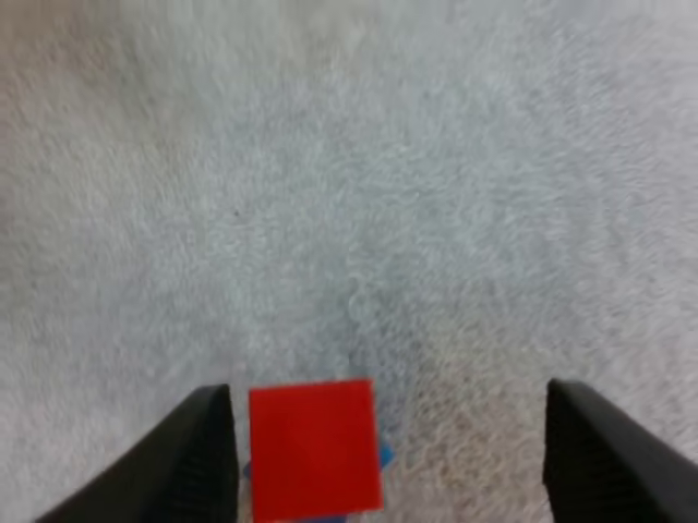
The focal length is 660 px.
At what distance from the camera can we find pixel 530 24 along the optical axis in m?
0.331

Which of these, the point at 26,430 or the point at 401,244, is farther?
the point at 401,244

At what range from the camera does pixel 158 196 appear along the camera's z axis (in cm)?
28.8

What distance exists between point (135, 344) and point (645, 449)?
0.222 m

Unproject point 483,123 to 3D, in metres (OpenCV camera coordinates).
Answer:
(0.060, -0.070, 0.313)

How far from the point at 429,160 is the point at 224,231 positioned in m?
0.099

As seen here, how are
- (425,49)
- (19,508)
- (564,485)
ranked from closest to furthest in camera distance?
(564,485)
(19,508)
(425,49)

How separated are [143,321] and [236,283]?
0.132 feet

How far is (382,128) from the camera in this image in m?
0.309

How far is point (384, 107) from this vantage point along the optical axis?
31.2 cm

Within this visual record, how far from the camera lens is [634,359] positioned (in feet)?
0.961

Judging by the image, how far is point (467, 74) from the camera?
1.048 feet

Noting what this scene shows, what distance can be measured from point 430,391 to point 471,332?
0.032 metres

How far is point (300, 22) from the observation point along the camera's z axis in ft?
1.053

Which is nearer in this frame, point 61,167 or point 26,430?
point 26,430

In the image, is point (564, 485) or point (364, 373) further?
point (364, 373)

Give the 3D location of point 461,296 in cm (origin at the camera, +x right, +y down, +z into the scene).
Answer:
(4.6, 1.1, 29.1)

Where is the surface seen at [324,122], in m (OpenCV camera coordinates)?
(-0.015, -0.069, 0.307)

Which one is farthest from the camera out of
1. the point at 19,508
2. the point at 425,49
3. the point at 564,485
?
the point at 425,49

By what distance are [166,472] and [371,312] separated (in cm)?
19.5

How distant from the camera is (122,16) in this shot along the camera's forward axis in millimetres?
311

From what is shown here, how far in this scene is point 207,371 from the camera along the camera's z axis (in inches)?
10.64

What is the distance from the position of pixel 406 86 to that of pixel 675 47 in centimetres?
14.1
